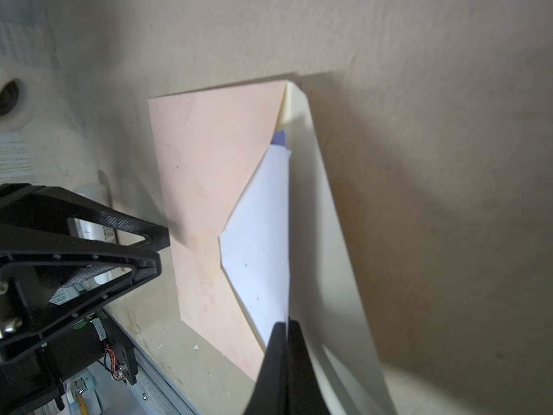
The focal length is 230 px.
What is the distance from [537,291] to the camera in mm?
58

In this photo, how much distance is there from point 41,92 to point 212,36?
33.5cm

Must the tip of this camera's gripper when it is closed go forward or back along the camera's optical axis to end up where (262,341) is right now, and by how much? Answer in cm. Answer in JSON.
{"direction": "forward", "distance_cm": 3.7}

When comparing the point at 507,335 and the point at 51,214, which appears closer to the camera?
the point at 507,335

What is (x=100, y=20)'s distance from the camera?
0.529 ft

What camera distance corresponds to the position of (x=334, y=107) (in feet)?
0.252

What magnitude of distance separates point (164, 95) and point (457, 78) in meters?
0.139

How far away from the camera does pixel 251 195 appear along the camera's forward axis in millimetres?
105

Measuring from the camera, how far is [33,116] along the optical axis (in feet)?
1.187

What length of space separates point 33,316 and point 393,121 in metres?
0.188

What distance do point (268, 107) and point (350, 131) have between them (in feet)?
0.114

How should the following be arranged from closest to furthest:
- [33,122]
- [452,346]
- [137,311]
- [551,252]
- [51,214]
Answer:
[551,252], [452,346], [51,214], [137,311], [33,122]

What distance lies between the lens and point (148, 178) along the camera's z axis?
0.577ft

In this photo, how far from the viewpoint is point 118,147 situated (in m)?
0.196

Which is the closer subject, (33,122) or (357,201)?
(357,201)

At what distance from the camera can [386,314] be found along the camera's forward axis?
0.086 m

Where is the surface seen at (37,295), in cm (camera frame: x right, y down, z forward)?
(-12.7, 4.4, 13.0)

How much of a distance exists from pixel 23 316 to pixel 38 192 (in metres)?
0.070

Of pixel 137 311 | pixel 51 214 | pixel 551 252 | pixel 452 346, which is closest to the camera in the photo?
pixel 551 252

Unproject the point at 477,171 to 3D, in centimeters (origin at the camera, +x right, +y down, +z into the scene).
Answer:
(5.3, -0.9, 5.9)

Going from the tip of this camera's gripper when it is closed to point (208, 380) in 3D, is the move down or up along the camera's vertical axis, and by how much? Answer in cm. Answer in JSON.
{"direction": "down", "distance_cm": 8.7}

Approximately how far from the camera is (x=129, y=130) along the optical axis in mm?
177

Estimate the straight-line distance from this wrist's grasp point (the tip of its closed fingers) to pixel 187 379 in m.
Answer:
0.195

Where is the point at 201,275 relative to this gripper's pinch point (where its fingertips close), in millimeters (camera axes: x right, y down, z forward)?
(-53, -7, 65)

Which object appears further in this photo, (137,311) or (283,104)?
(137,311)

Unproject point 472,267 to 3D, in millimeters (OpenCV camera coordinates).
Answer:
(57, 16, 65)

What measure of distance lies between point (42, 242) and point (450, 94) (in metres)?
0.177
